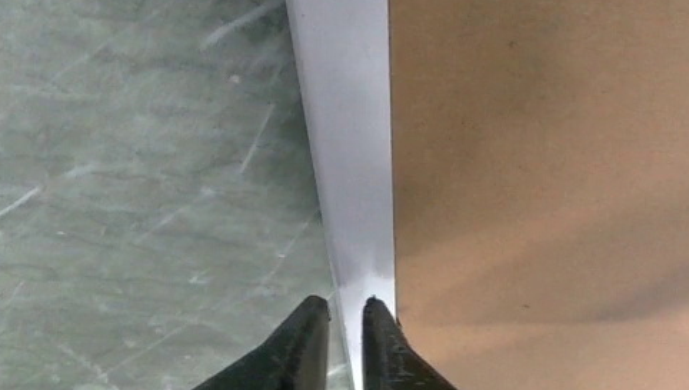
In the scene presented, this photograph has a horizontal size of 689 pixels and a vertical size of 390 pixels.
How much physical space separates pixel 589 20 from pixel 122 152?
0.098 meters

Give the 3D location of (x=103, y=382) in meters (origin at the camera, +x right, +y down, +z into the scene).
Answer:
(-0.076, 0.059, 0.194)

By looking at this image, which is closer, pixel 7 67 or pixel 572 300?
pixel 7 67

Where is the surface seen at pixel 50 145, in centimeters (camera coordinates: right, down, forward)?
(-5.8, -1.0, 12.6)

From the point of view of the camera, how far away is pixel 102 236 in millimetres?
147

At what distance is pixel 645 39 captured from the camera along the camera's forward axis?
0.127 m

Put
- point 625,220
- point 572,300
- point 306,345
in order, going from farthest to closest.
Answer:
point 572,300 > point 625,220 > point 306,345

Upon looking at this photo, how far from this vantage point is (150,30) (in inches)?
4.45

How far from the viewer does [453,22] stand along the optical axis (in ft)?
0.375

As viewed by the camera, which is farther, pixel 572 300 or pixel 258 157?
pixel 572 300

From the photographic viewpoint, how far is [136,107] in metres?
0.124

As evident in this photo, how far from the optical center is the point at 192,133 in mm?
131

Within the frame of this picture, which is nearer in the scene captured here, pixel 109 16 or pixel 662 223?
pixel 109 16

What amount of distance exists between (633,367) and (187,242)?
21.5 centimetres

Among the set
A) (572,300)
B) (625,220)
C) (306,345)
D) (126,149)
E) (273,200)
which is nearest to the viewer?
(306,345)

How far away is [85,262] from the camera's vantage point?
152 mm

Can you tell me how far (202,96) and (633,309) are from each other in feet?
0.583

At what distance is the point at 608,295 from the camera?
8.23 inches

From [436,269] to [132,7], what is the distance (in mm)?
103

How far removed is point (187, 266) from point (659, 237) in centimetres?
14.2

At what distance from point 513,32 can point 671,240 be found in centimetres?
11.1

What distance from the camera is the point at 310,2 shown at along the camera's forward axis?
0.104 m

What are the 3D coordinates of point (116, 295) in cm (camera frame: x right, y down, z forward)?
(-6.0, 2.7, 16.4)
